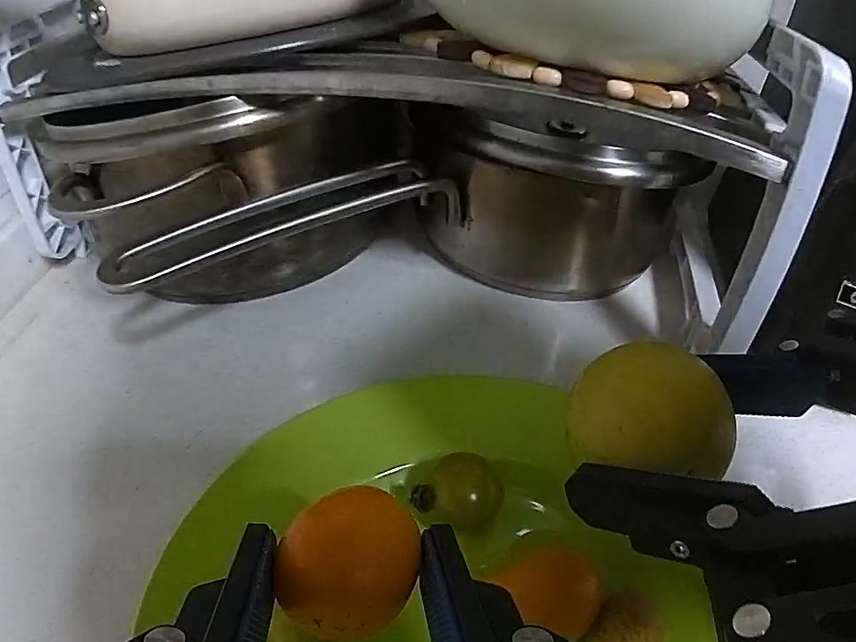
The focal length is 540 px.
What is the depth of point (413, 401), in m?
0.210
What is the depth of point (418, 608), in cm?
17.2
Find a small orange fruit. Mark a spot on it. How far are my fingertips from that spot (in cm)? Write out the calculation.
Where the fingertips would meet: at (347, 542), depth: about 13.1 cm
Small orange fruit: at (351, 552), depth: about 10.0 cm
Forward = object depth - fingertip depth = 10.0 - 13.1 = -3.1 cm
Right of the fingertips: about 0.1 cm
Down from the fingertips: about -0.6 cm
Straight-line distance = sqrt(forward^2 + right^2 + down^2) = sqrt((-3.1)^2 + 0.1^2 + (-0.6)^2) = 3.2 cm
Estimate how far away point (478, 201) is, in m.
0.244
